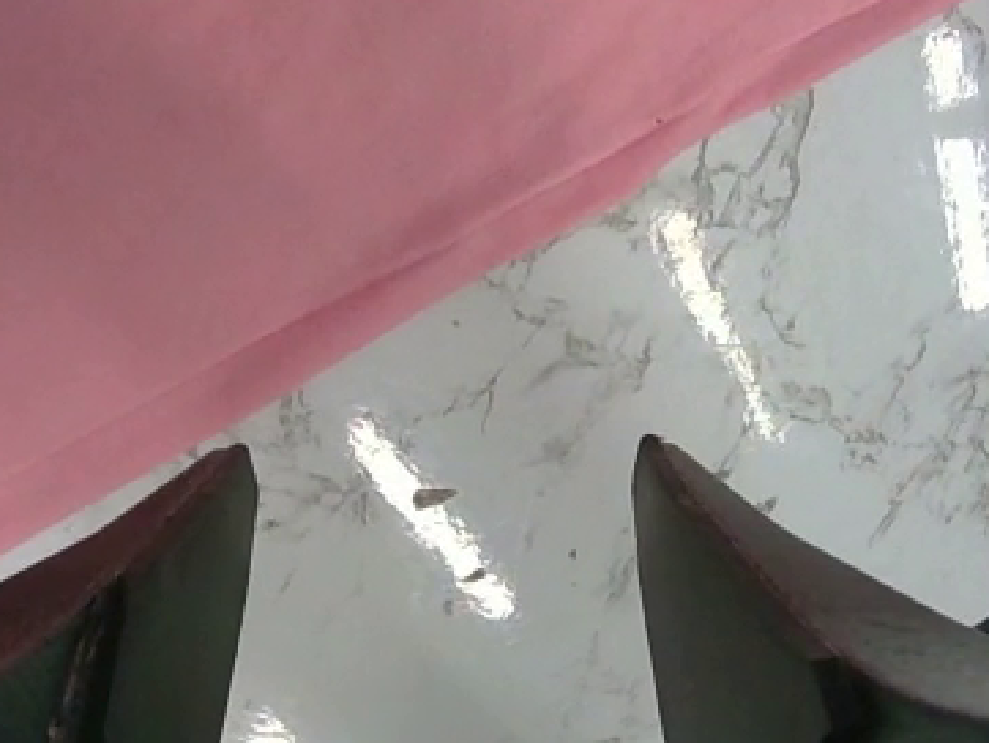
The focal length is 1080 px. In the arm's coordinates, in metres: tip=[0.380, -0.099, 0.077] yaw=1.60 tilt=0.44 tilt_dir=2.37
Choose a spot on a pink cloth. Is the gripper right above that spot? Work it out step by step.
Pink cloth: pixel (66, 50)
Where the gripper would land: (328, 249)
Gap right in the image ≈ -0.040 m
Gap up in the image ≈ 0.044 m
Image right, in the arm's axes = (cos(yaw), sin(yaw)) = (cos(1.60), sin(1.60)) = (-0.029, 1.000)
Image up, in the arm's axes = (-sin(yaw), cos(yaw)) = (-1.000, -0.029)
Move = gap right * image right + gap up * image up = -0.040 * (-0.029, 1.000) + 0.044 * (-1.000, -0.029) = (-0.043, -0.041) m
New position = tip + move = (0.380, -0.099) + (-0.043, -0.041) = (0.337, -0.140) m
Length of the move = sqrt((-0.043)^2 + (-0.041)^2) = 0.059 m
Lined up (within 0.02 m)? 0.059 >= 0.02, so no
